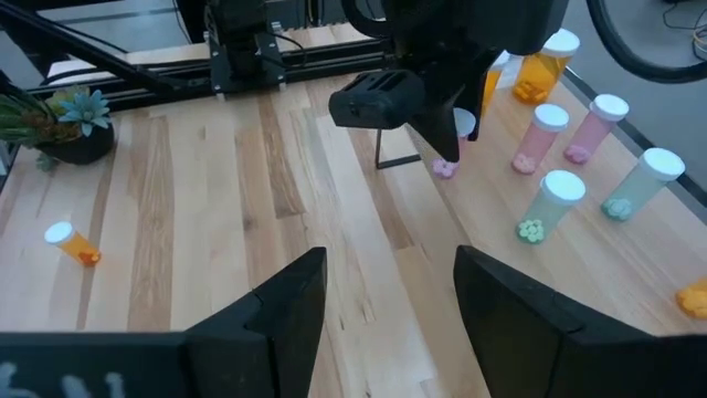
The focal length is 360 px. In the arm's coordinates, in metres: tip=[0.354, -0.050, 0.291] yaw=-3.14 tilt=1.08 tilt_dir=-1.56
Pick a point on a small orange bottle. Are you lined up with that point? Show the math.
Small orange bottle: pixel (62, 237)
Spot straight below the gripper: below the image
Offset right in the image: about -0.335 m
Offset up in the image: about 0.162 m
Image right, in the arm's axes = (cos(yaw), sin(yaw)) = (cos(-3.14), sin(-3.14)) = (-1.000, -0.002)
Image up, in the arm's axes = (-sin(yaw), cos(yaw)) = (0.002, -1.000)
Move = offset right * image right + offset up * image up = -0.335 * (-1.000, -0.002) + 0.162 * (0.002, -1.000) = (0.335, -0.161) m
Target = tip + move = (0.354, -0.050) + (0.335, -0.161) = (0.689, -0.211) m
Length of the move = sqrt(0.335^2 + (-0.161)^2) = 0.372 m
Lined up (within 0.02 m)? 0.372 >= 0.02, so no
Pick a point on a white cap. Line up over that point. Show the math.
White cap: pixel (664, 165)
Spot straight below the gripper: below the image
Offset right in the image: about 0.205 m
Offset up in the image: about 0.129 m
Image right, in the arm's axes = (cos(yaw), sin(yaw)) = (cos(-3.14), sin(-3.14)) = (-1.000, -0.002)
Image up, in the arm's axes = (-sin(yaw), cos(yaw)) = (0.002, -1.000)
Move = offset right * image right + offset up * image up = 0.205 * (-1.000, -0.002) + 0.129 * (0.002, -1.000) = (-0.205, -0.129) m
Target = tip + move = (0.354, -0.050) + (-0.205, -0.129) = (0.149, -0.179) m
Length of the move = sqrt((-0.205)^2 + (-0.129)^2) = 0.242 m
Lined up before the move (within 0.02 m)? 0.242 >= 0.02, so no
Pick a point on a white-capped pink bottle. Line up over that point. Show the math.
White-capped pink bottle: pixel (550, 116)
Spot straight below the gripper: below the image
Offset right in the image: about 0.140 m
Offset up in the image: about 0.180 m
Image right, in the arm's axes = (cos(yaw), sin(yaw)) = (cos(-3.14), sin(-3.14)) = (-1.000, -0.002)
Image up, in the arm's axes = (-sin(yaw), cos(yaw)) = (0.002, -1.000)
Move = offset right * image right + offset up * image up = 0.140 * (-1.000, -0.002) + 0.180 * (0.002, -1.000) = (-0.140, -0.180) m
Target = tip + move = (0.354, -0.050) + (-0.140, -0.180) = (0.214, -0.230) m
Length of the move = sqrt((-0.140)^2 + (-0.180)^2) = 0.228 m
Lined up before the move (within 0.02 m)? 0.228 >= 0.02, so no
